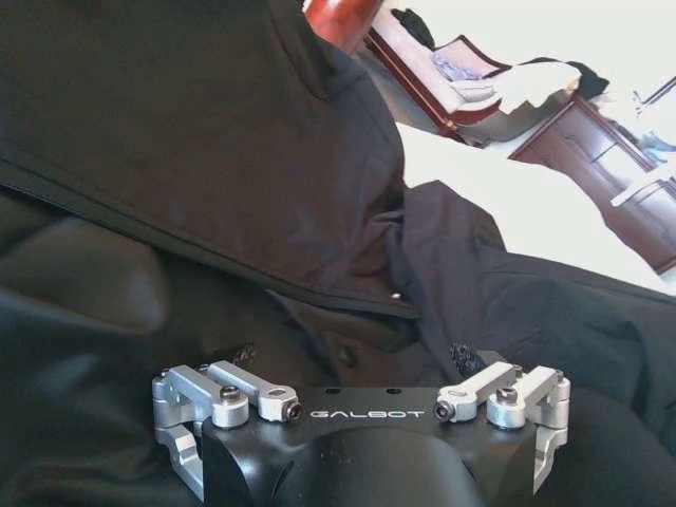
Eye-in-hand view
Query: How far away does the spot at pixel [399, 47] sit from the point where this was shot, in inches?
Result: 123.6 inches
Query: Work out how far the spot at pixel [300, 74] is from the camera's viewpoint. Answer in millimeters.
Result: 334 millimeters
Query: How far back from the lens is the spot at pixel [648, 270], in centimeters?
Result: 123.4 centimeters
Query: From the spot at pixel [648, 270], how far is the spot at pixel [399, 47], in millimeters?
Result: 2552 millimeters
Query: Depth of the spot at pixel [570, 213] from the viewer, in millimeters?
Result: 1055 millimeters
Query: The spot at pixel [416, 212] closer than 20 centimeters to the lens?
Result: no
